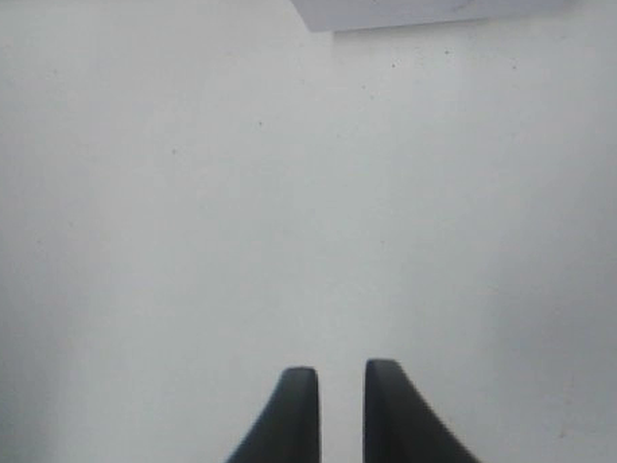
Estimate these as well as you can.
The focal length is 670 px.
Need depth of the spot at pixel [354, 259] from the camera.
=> 0.26m
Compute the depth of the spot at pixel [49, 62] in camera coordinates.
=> 0.30m
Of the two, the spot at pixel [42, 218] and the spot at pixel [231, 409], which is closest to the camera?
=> the spot at pixel [231, 409]
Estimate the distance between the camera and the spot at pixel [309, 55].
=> 0.28m
